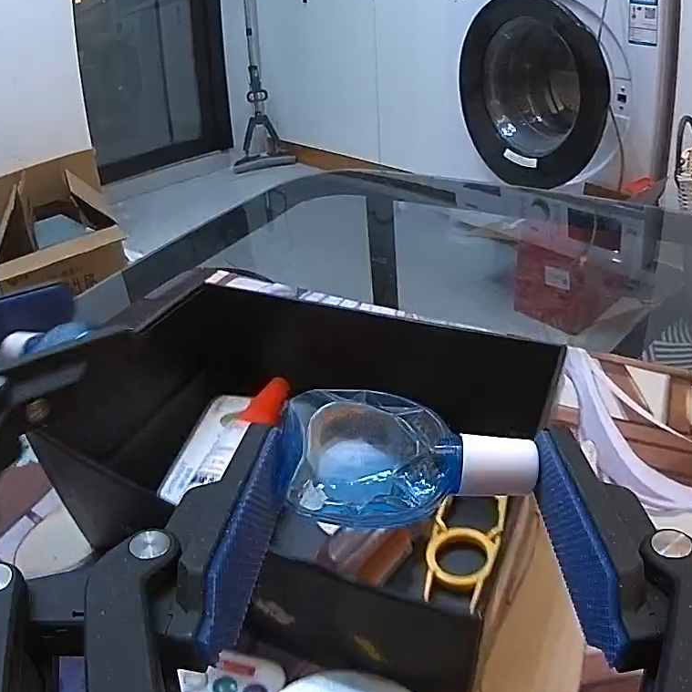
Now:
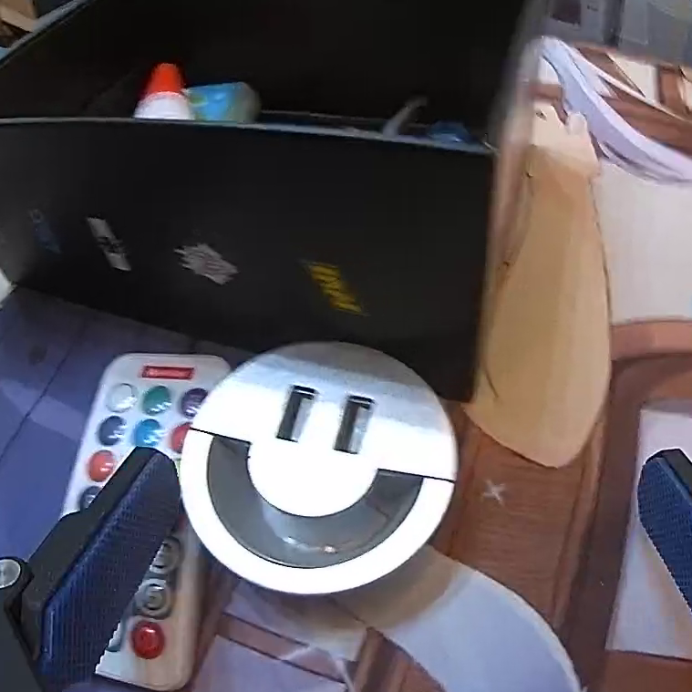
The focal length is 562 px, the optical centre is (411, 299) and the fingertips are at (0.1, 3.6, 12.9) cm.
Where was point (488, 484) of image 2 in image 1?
out of view
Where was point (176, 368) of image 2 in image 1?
[241, 665]
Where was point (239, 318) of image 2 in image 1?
[289, 634]
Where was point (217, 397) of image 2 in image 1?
out of view
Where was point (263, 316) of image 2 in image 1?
[306, 634]
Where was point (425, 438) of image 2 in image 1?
out of view
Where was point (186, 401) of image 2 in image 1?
[248, 691]
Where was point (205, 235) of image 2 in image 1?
[273, 597]
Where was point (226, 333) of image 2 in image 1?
[278, 639]
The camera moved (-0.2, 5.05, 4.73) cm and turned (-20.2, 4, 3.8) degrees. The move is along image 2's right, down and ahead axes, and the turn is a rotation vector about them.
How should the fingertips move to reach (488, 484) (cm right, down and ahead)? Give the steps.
In image 1: out of view, so can't triangulate
Depth ≈ 12.5 cm
Right of the camera ≈ 1.8 cm
Down from the camera ≈ 4.3 cm
From the fingertips = (right, down, depth) - fingertips = (1.8, 4.3, 12.5) - (0.1, 3.6, 12.9) = (1.7, 0.7, -0.4) cm
Is that point where the fingertips would close? yes
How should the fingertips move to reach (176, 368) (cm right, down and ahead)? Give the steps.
In image 1: (241, 665)
Lens distortion: too large to triangulate
Depth ≈ 14.0 cm
Right of the camera ≈ -6.3 cm
Down from the camera ≈ 1.8 cm
From the fingertips = (right, down, depth) - fingertips = (-6.3, 1.8, 14.0) - (0.1, 3.6, 12.9) = (-6.4, -1.8, 1.1) cm
Is that point where the fingertips would close? no
